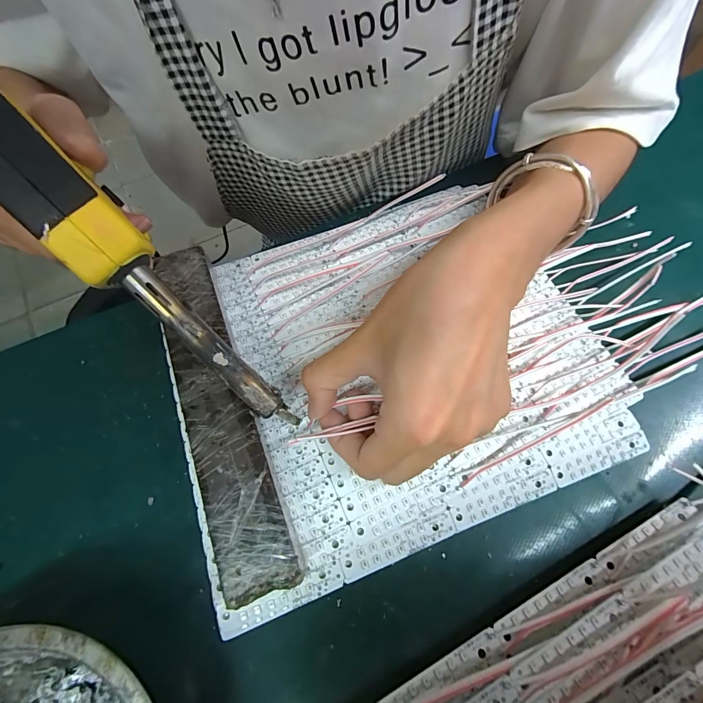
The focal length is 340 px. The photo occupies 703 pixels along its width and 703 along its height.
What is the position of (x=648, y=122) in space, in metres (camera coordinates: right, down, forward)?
(0.177, -0.137, 0.205)

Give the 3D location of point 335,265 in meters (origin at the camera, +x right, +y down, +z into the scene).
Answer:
(-0.011, -0.058, 0.232)

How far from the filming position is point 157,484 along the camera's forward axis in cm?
18.5

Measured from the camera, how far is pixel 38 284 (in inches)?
44.18

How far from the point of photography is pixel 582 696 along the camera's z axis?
0.135 metres

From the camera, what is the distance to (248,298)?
222 mm

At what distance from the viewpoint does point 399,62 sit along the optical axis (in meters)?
0.172

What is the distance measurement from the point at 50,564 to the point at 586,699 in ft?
0.808

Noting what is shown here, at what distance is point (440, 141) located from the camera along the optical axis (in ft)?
0.713

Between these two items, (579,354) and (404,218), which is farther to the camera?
(404,218)

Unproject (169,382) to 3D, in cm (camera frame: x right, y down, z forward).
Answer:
(-11.0, 1.9, 20.7)

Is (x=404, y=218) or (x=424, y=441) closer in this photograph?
(x=424, y=441)

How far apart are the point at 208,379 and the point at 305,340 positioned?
0.060 m

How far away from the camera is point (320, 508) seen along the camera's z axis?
17.3 cm

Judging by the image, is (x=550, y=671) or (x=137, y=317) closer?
(x=550, y=671)

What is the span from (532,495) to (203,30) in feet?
0.927

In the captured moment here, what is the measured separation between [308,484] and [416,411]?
81mm

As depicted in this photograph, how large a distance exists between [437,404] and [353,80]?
173 millimetres

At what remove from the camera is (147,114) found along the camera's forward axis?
0.751 feet

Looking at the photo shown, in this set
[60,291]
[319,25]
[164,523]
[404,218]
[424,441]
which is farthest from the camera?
[60,291]

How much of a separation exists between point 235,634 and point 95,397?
15.1 centimetres

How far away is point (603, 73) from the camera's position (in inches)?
6.63

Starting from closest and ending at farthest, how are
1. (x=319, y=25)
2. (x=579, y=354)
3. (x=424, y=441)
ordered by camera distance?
1. (x=424, y=441)
2. (x=319, y=25)
3. (x=579, y=354)
